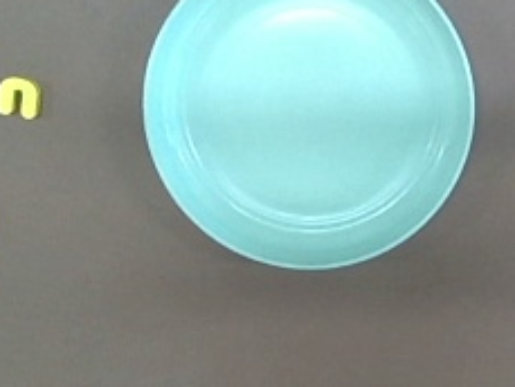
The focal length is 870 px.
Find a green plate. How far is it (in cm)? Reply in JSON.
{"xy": [309, 106], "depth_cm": 54.2}
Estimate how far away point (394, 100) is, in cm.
54.1
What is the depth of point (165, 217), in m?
0.561
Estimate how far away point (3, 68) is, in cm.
53.5
